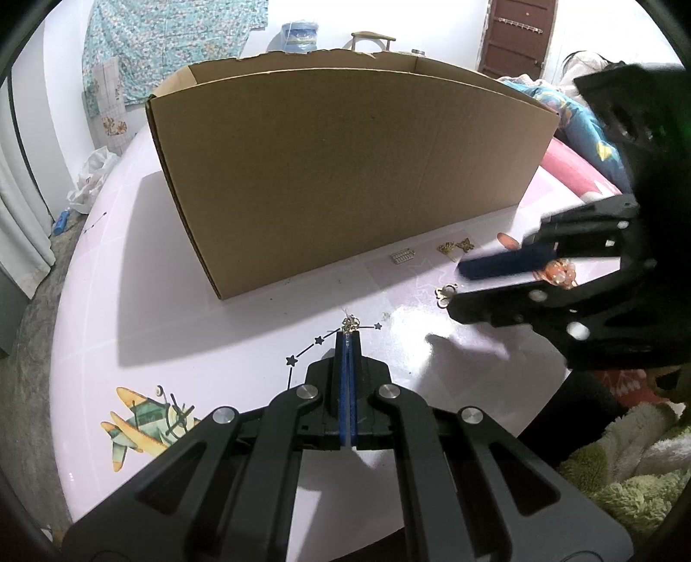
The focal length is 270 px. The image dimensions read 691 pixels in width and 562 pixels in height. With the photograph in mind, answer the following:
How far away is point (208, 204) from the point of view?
9.3 cm

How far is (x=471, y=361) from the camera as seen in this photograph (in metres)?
0.13

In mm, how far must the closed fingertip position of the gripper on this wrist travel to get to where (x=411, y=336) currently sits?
35

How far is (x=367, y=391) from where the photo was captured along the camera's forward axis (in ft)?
0.27

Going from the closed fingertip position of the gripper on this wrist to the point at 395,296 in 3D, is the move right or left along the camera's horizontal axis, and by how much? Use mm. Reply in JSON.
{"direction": "right", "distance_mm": 28}

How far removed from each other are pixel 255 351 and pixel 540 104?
309mm

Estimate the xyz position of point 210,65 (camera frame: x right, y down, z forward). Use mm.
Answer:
(-137, -209, 176)

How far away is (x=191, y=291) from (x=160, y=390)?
62 mm

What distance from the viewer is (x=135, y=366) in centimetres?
10.5

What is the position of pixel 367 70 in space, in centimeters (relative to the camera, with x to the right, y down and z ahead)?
(0.7, -7.5, 7.6)

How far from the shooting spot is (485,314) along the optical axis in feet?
0.34

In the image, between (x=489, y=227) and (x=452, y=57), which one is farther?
(x=452, y=57)

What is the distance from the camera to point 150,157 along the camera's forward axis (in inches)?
9.92

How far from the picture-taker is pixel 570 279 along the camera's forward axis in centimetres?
17.4

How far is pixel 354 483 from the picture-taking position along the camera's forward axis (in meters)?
0.09

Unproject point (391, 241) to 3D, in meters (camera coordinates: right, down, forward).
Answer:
(0.030, -0.023, 0.175)

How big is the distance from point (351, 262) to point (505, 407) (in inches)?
4.97

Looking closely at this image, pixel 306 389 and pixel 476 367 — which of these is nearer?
pixel 306 389

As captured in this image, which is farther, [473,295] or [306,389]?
[473,295]

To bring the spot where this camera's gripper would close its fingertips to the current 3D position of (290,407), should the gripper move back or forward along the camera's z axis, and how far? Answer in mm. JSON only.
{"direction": "back", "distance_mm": 60}

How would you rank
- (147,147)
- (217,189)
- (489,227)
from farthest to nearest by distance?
(147,147)
(489,227)
(217,189)

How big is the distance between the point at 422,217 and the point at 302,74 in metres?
0.12

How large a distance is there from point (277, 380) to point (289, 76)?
125 millimetres

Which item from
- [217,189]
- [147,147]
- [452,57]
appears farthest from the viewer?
[452,57]

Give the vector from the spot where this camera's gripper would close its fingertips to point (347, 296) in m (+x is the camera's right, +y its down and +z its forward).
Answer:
(0.000, -0.023, 0.019)

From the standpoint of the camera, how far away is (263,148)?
0.283 feet
